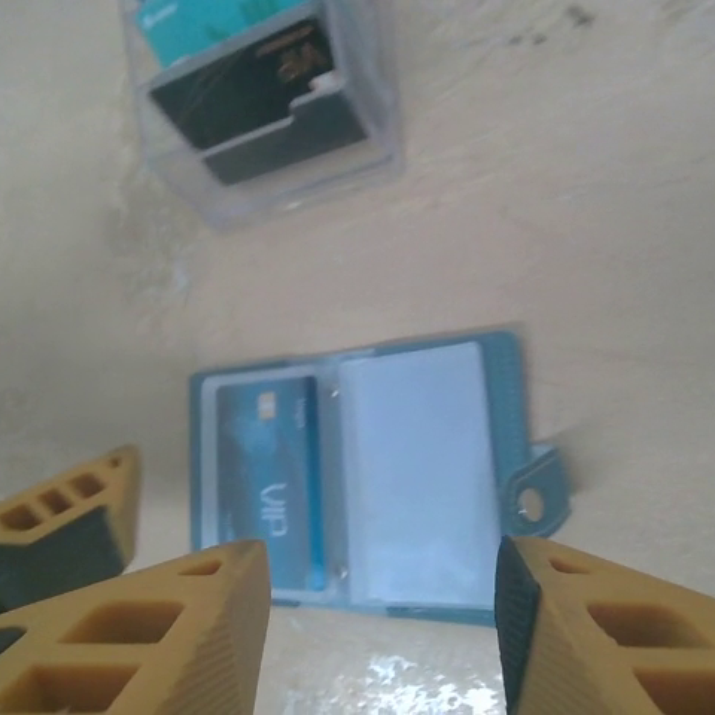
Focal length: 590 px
[request] Compute the distance from the fingertips to the dark card at pixel (259, 93).
[reply] 21.1 cm
[request] Could you work out the full three-part move from my fingertips to the teal card at pixel (209, 27)?
[reply] left by 7.6 cm, then up by 8.5 cm, then forward by 21.2 cm
